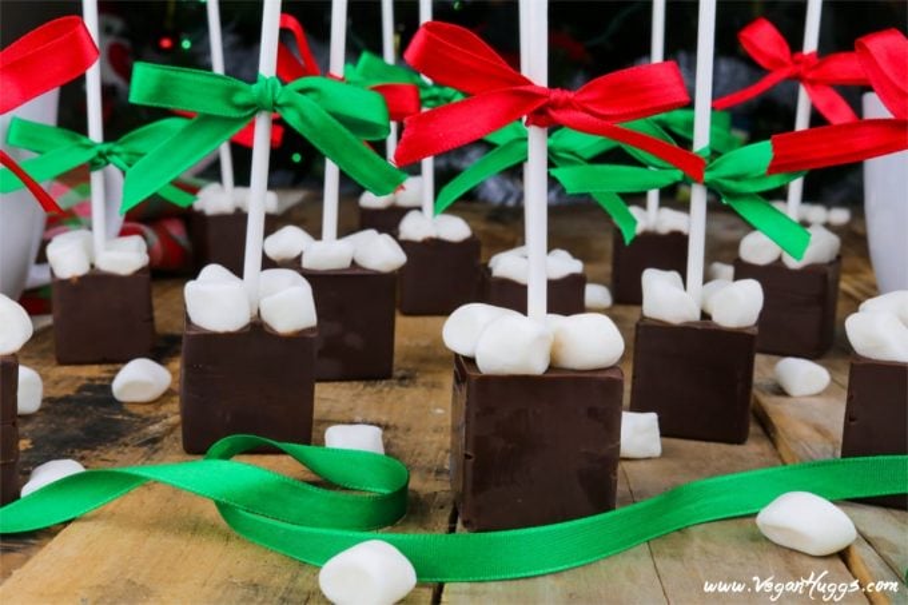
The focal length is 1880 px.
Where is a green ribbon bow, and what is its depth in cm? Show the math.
Pixel: (242, 100)
Edges: (130, 98), (386, 130)
Apparent span = √((386 - 130)² + (130 - 98)²) = 258 px
Real span ≈ 5.1 cm
Depth = focal length · real span / apparent span = 1880 · 5.1 / 258 = 37.2 cm
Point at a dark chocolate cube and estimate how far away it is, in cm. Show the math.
Pixel: (533, 445)
Edges: (451, 472), (620, 418)
Apparent span = √((620 - 451)² + (472 - 418)²) = 177 px
Real span ≈ 3.2 cm
Depth = focal length · real span / apparent span = 1880 · 3.2 / 177 = 34.0 cm
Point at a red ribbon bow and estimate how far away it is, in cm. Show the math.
Pixel: (533, 99)
Edges: (407, 62), (688, 102)
Apparent span = √((688 - 407)² + (102 - 62)²) = 284 px
Real span ≈ 5.1 cm
Depth = focal length · real span / apparent span = 1880 · 5.1 / 284 = 33.8 cm
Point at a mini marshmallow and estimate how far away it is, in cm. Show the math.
Pixel: (807, 524)
Edges: (757, 514), (856, 536)
Apparent span = √((856 - 757)² + (536 - 514)²) = 101 px
Real span ≈ 1.8 cm
Depth = focal length · real span / apparent span = 1880 · 1.8 / 101 = 33.5 cm
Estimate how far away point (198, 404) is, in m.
0.378
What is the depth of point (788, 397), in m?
0.426
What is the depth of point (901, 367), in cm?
35.4
